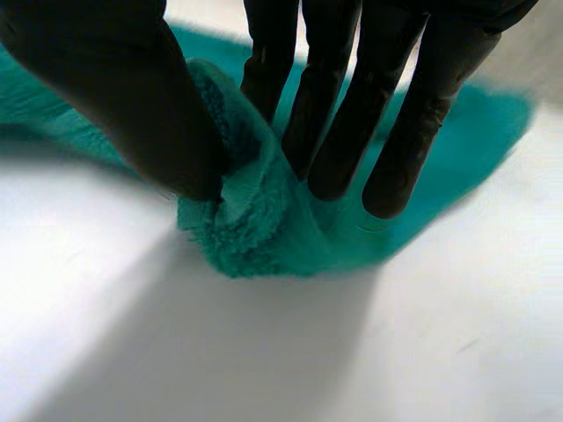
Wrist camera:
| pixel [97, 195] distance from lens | 0.161 metres. |
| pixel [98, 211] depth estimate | 0.154 metres. |
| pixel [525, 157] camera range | 0.347 metres. |
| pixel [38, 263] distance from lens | 0.128 metres. |
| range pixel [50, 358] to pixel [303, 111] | 0.120 metres. |
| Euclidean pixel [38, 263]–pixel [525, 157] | 0.410 metres. |
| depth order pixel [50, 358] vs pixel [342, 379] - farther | Pixel [342, 379]. |
